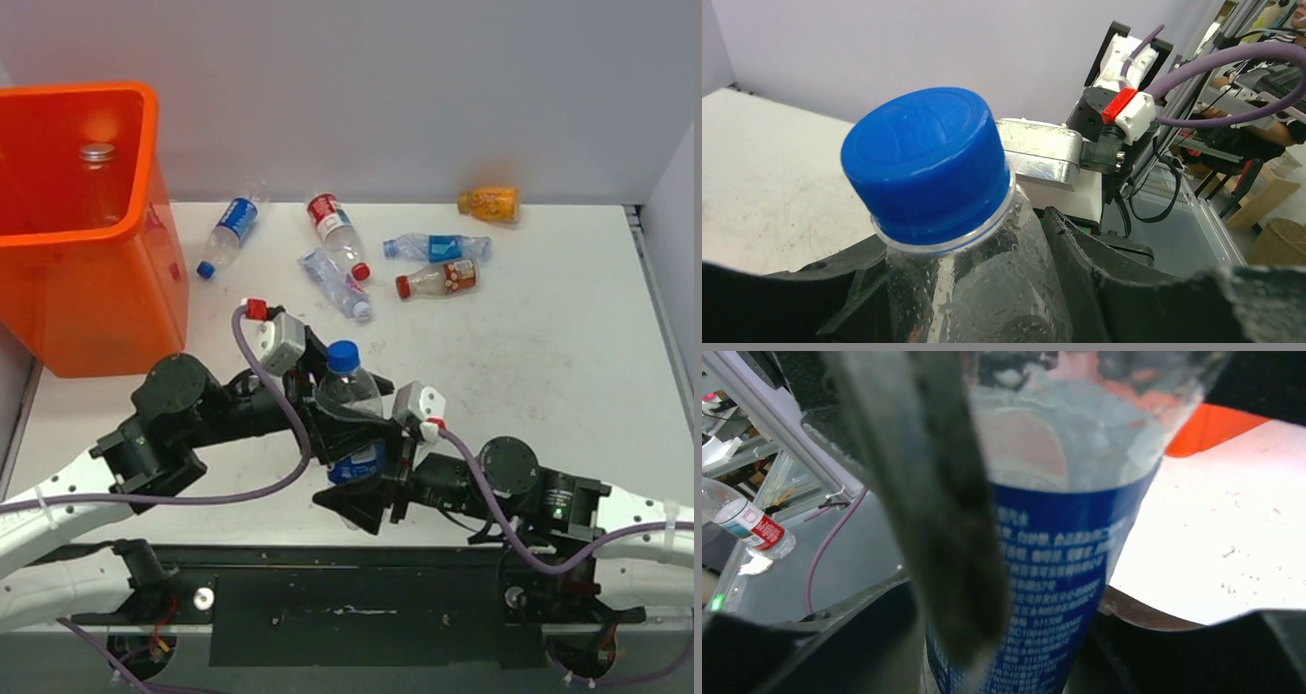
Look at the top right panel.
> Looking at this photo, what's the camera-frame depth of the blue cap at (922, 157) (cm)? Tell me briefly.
About 6.7 centimeters from the camera.
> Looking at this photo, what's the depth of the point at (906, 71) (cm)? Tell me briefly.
About 70.6 centimeters from the camera.
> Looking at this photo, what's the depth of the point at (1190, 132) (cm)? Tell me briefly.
About 123.0 centimeters from the camera.
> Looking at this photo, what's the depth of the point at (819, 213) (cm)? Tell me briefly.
About 54.1 centimeters from the camera.
